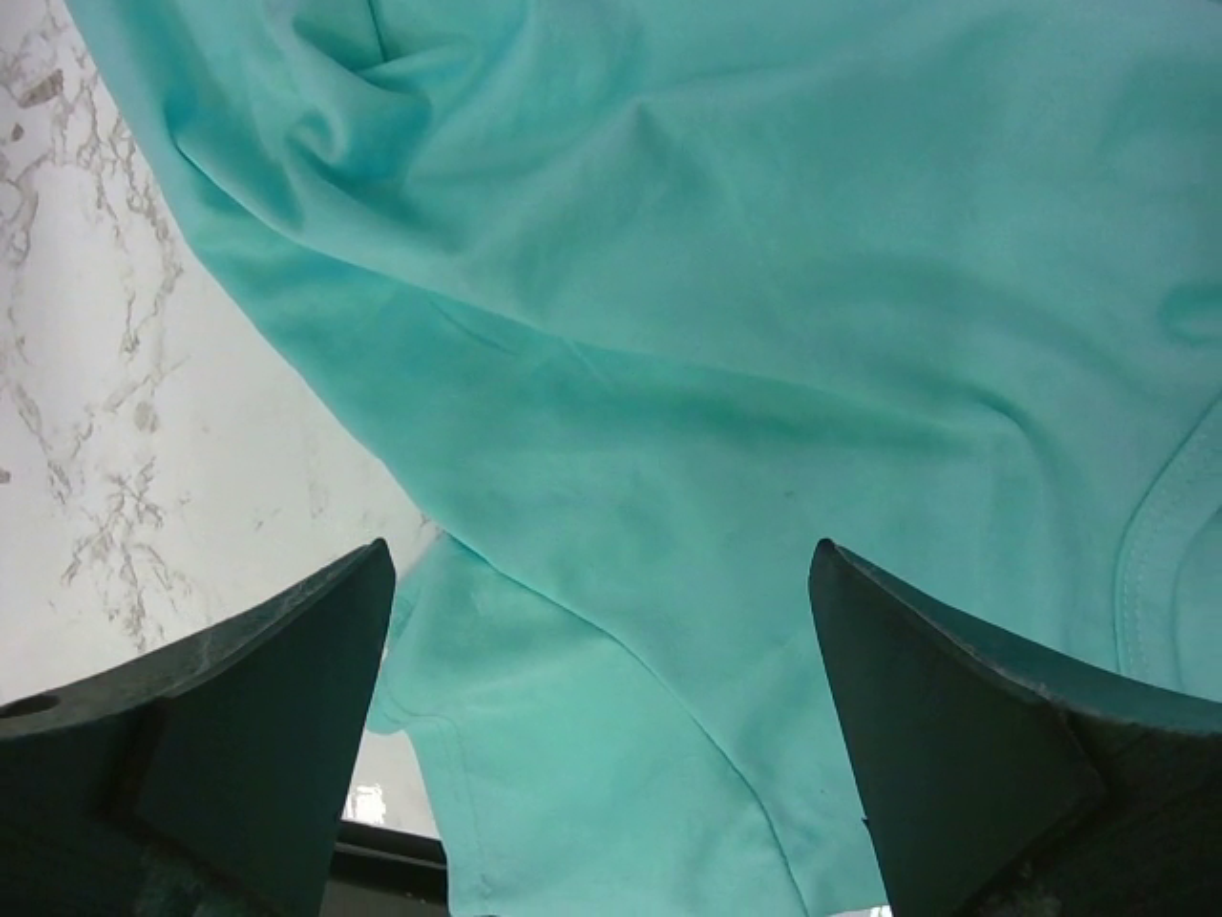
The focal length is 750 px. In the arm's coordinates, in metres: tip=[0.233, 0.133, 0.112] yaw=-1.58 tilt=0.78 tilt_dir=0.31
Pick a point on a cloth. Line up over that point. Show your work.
Cloth: at (680, 291)
Where the gripper would land: (694, 484)
Gap right in the image ≈ -0.004 m
Gap up in the image ≈ 0.062 m
Image right, in the arm's axes = (cos(yaw), sin(yaw)) = (cos(-1.58), sin(-1.58)) = (-0.009, -1.000)
Image up, in the arm's axes = (-sin(yaw), cos(yaw)) = (1.000, -0.009)
Move = gap right × image right + gap up × image up = -0.004 × (-0.009, -1.000) + 0.062 × (1.000, -0.009) = (0.062, 0.003) m
Target = tip + move = (0.233, 0.133) + (0.062, 0.003) = (0.295, 0.136) m
Distance to move = √(0.062² + 0.003²) = 0.062 m
Lined up before the move (within 0.02 m)? 0.062 ≥ 0.02, so no
